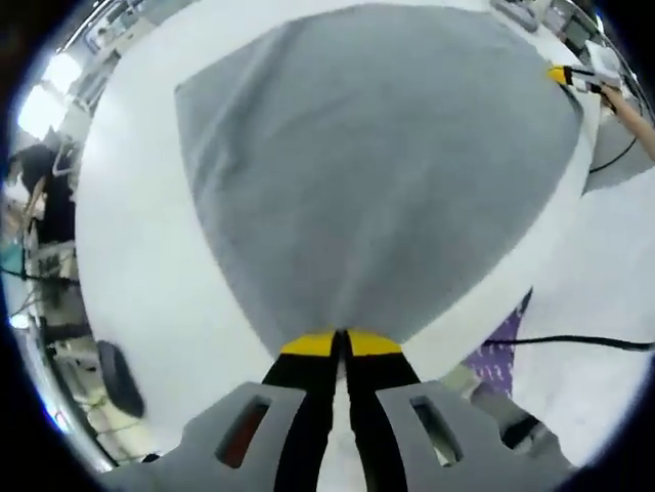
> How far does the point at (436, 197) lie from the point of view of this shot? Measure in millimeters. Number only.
142
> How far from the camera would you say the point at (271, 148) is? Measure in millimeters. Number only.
152
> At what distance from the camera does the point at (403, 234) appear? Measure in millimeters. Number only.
140
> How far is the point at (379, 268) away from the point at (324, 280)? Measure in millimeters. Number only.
36
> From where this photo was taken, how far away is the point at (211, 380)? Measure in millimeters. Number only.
131
